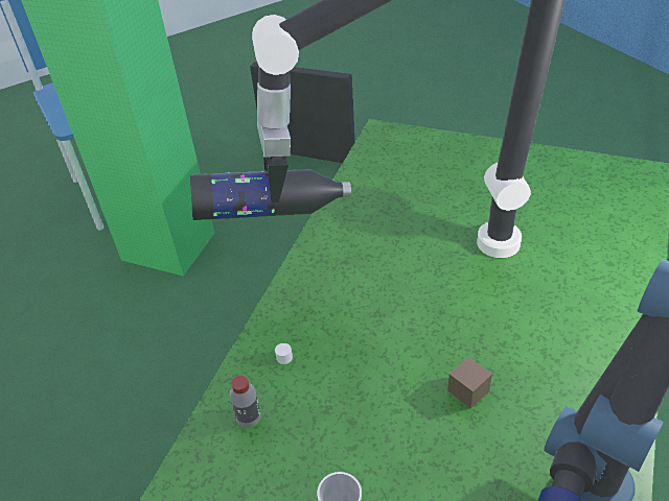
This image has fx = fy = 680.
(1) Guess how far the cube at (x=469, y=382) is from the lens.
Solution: 121 cm
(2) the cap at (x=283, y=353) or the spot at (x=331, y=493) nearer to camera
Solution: the spot at (x=331, y=493)
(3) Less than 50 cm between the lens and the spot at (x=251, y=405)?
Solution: no
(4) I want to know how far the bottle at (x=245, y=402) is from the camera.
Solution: 118 cm
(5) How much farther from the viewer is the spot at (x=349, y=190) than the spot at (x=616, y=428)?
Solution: 38 cm
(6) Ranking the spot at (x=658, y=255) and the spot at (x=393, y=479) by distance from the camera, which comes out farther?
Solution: the spot at (x=658, y=255)
